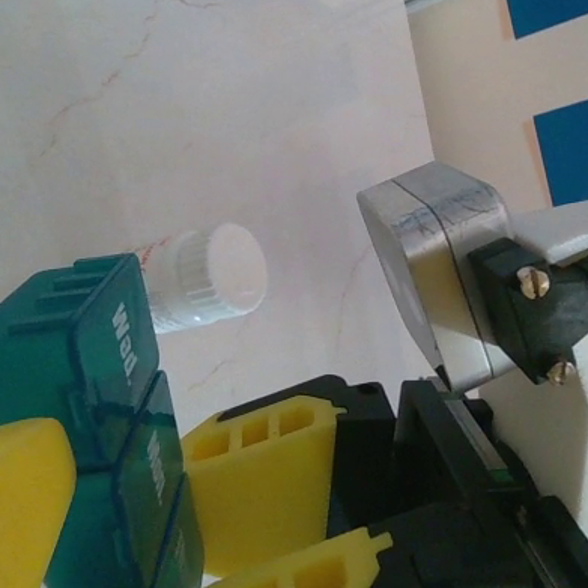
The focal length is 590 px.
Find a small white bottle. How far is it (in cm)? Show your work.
Pixel: (206, 278)
Edge pixels: (194, 232), (216, 321)
Span in pixels = √((216 − 194)² + (321 − 232)²) = 92 px
Physical span ≈ 4.0 cm
Distance from the camera = focal length × physical span ÷ span in pixels = 590 × 4.0 ÷ 92 = 25.7 cm
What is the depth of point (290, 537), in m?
0.161
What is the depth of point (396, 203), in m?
0.126
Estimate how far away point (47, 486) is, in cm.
8.8
